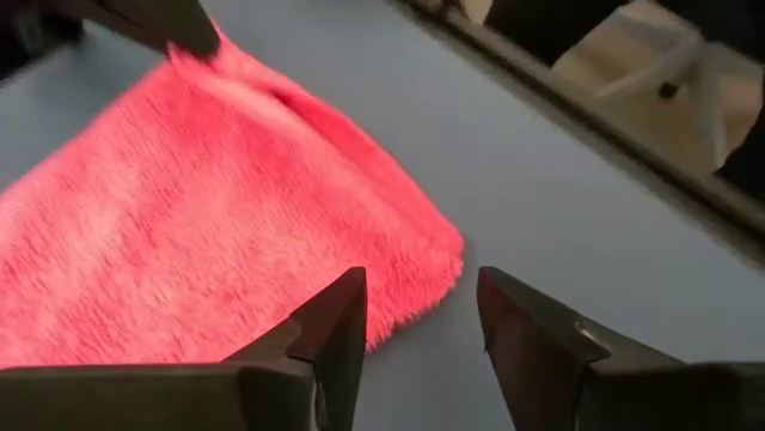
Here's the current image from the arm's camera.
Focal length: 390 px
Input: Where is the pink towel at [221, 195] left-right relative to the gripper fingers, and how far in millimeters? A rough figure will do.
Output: 82 mm to the left
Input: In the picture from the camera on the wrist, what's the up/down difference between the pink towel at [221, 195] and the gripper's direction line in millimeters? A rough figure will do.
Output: 8 mm up
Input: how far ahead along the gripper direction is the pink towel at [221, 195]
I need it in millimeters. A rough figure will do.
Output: 64 mm
